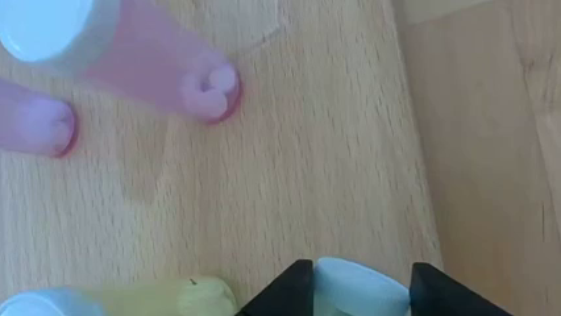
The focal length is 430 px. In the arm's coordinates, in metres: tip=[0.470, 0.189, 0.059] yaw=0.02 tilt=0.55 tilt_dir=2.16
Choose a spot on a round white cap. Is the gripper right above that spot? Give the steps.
Round white cap: pixel (366, 295)
Where the gripper would land: (369, 283)
Offset right in the picture ≈ 0.000 m
Offset up in the picture ≈ -0.003 m
Picture right, in the arm's axes = (cos(yaw), sin(yaw)) = (cos(0.02), sin(0.02)) = (1.000, 0.020)
Picture up, in the arm's axes = (-sin(yaw), cos(yaw)) = (-0.020, 1.000)
Move = offset right * picture right + offset up * picture up = 0.000 * (1.000, 0.020) + (-0.003) * (-0.020, 1.000) = (0.000, -0.003) m
Goal = tip + move = (0.470, 0.189) + (0.000, -0.003) = (0.470, 0.186) m
Distance to move = sqrt(0.000^2 + (-0.003)^2) = 0.003 m
Lined up (within 0.02 m)? 0.003 < 0.02, so yes
